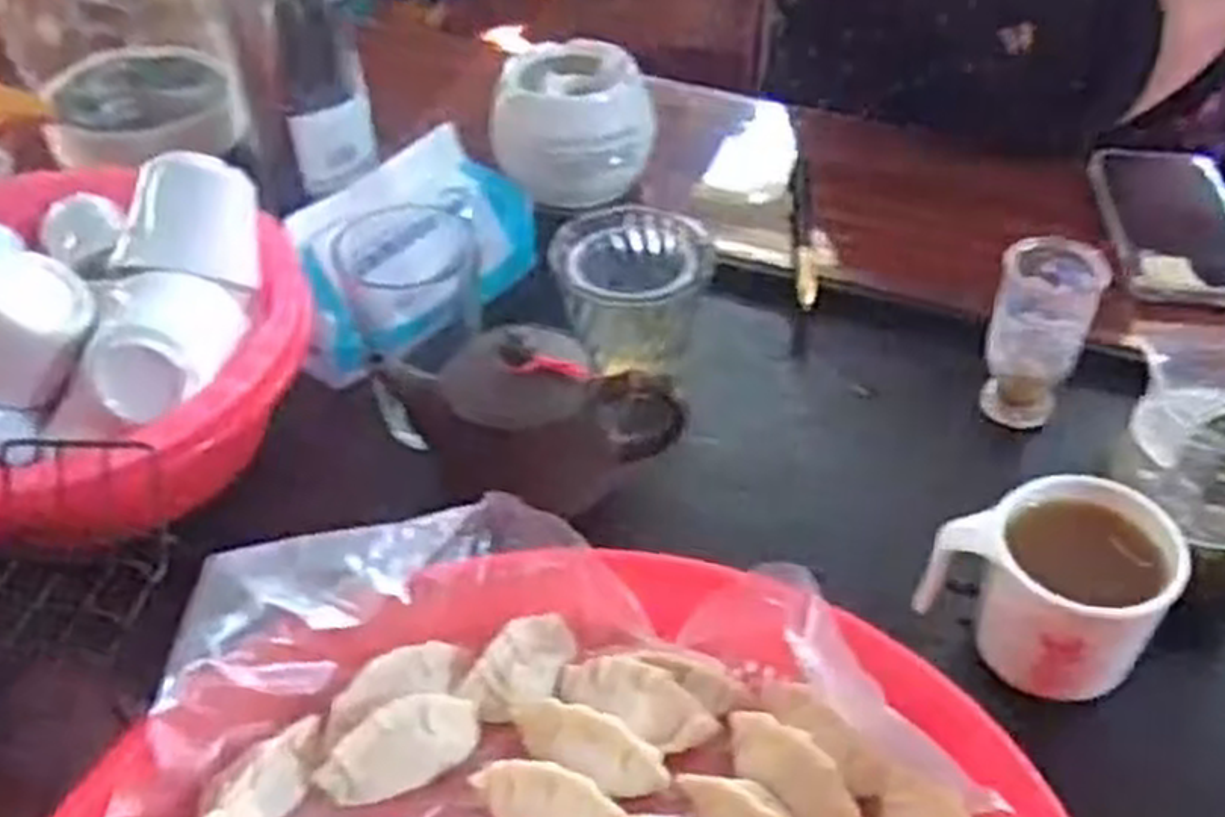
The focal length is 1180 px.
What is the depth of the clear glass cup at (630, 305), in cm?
63.7
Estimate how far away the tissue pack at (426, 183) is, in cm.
66.2
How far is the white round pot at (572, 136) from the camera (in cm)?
74.1
